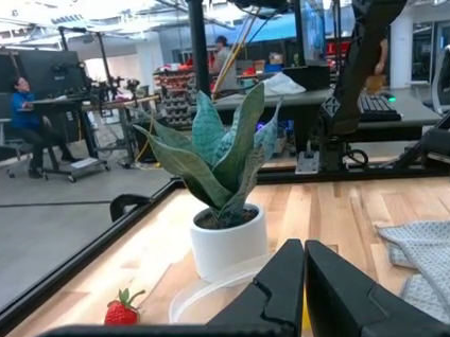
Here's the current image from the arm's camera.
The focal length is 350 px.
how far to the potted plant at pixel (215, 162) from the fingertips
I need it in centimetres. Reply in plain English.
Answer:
approx 30.9 cm
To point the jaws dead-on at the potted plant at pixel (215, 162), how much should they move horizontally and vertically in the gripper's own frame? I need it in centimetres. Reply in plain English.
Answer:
Go 7.6 cm to the left and 4.7 cm down.
